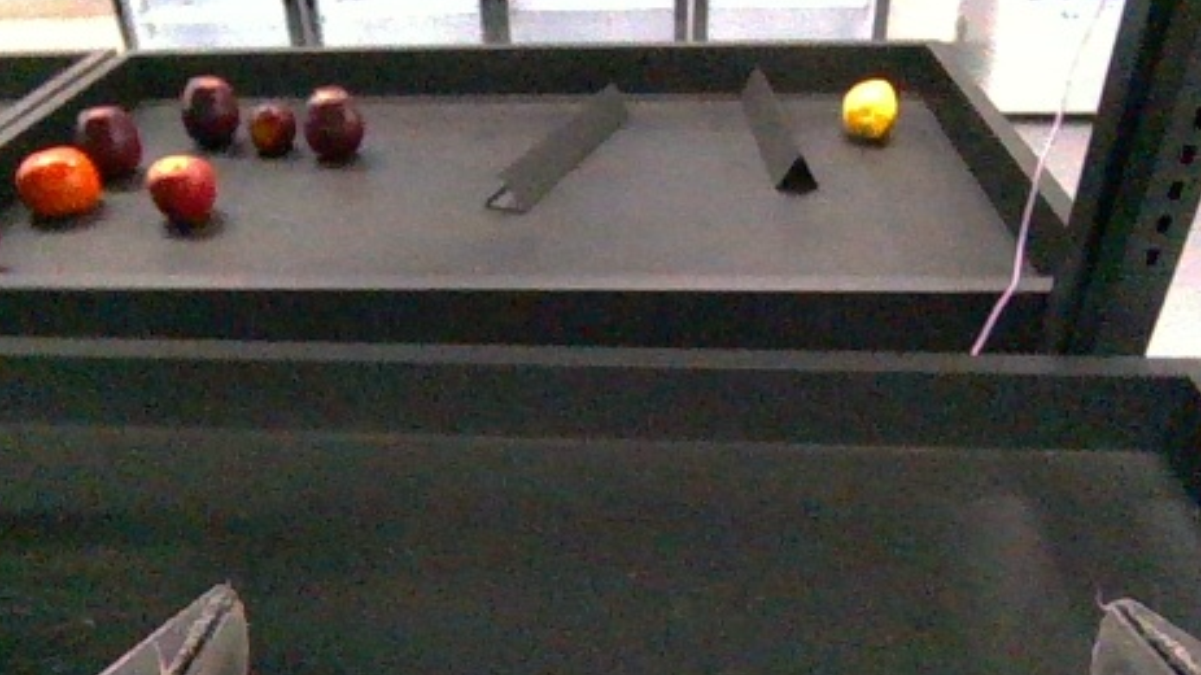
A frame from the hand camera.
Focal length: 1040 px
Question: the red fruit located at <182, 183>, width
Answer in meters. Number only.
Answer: 0.07

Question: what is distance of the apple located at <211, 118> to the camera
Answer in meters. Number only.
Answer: 1.38

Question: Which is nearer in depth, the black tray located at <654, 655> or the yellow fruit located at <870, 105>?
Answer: black tray

